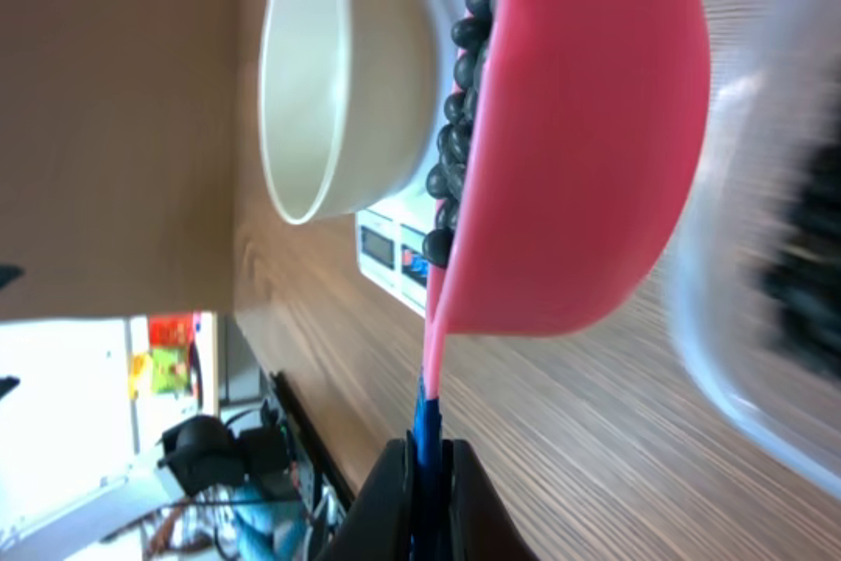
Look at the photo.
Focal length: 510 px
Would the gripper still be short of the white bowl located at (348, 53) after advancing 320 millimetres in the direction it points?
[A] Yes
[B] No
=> B
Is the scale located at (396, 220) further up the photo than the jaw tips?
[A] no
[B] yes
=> B
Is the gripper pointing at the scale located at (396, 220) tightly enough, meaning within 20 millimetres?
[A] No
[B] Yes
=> A
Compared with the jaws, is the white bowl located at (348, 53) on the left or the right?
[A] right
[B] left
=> B
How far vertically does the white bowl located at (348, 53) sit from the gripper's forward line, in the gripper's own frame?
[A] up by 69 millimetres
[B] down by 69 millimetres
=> A
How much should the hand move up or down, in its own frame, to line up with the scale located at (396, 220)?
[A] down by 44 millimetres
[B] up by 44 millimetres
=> A
